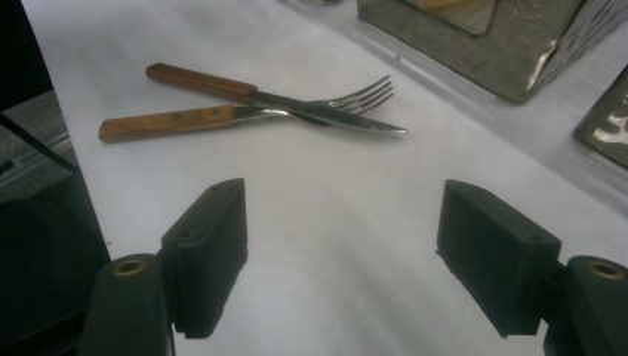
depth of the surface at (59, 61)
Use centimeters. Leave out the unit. 29.2
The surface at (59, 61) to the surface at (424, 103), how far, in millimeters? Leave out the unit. 320
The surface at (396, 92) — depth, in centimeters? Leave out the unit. 21.9
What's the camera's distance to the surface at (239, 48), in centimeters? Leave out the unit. 26.9
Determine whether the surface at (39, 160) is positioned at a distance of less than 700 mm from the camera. no
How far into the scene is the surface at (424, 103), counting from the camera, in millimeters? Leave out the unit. 210
